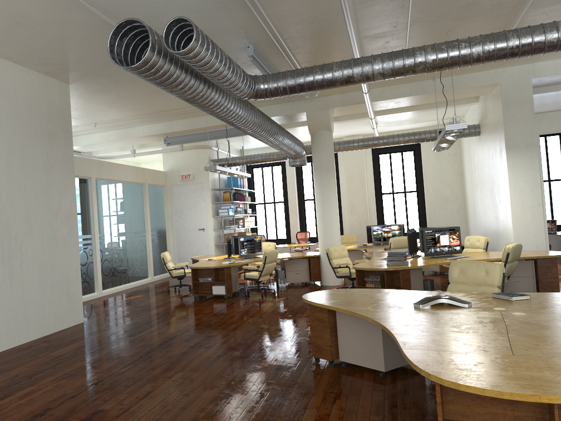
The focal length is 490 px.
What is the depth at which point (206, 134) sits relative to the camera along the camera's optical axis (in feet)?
42.7

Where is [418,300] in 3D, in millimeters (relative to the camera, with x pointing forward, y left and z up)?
(5392, -1364, -919)

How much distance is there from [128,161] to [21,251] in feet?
42.1

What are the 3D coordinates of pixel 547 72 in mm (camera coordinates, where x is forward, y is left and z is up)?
(11061, -5180, 2735)

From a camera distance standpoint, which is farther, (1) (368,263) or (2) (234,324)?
(1) (368,263)

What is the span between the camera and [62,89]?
8.45m

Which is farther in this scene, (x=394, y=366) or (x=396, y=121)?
(x=396, y=121)

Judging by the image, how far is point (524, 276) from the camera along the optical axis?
970cm

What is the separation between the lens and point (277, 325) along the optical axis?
7.88 m

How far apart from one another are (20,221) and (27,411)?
371 centimetres

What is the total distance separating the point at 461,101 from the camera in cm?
1392

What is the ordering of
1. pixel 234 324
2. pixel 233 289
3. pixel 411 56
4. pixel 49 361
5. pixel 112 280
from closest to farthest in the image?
pixel 49 361 → pixel 411 56 → pixel 234 324 → pixel 233 289 → pixel 112 280

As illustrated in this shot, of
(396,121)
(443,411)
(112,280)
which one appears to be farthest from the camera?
(396,121)

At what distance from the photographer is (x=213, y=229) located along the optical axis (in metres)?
15.9

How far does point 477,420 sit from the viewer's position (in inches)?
127

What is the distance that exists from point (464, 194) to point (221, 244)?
813cm

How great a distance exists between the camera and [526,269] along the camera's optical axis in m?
9.69

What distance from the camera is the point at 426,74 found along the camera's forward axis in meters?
11.1

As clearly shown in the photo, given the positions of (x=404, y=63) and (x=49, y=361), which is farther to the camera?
(x=404, y=63)

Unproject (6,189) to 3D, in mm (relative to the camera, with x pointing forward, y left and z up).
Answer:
(6878, 4118, 320)

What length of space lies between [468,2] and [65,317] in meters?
7.83

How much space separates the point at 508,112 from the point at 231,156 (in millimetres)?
9688

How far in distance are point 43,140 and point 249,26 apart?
3876 mm
